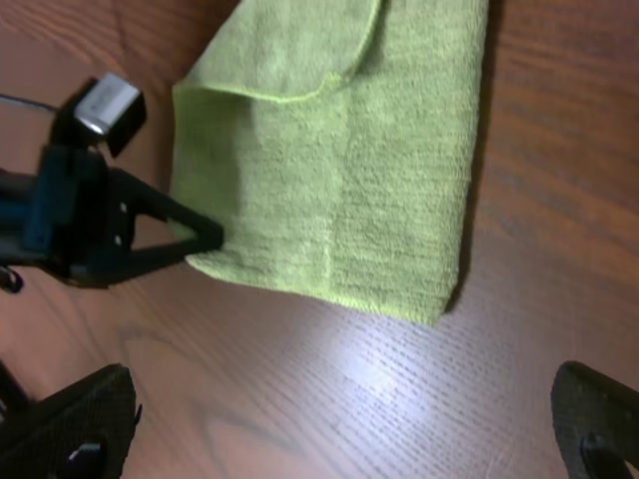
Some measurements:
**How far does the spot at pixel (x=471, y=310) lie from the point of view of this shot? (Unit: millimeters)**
217 millimeters

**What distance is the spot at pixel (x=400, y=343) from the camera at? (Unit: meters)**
0.240 meters

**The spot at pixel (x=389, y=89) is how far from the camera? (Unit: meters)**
0.231 meters

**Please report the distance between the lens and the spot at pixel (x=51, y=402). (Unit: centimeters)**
7.7 centimeters

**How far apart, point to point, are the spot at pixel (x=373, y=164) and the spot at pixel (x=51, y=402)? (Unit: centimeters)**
19.1 centimeters

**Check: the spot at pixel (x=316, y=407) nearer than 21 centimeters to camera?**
nope

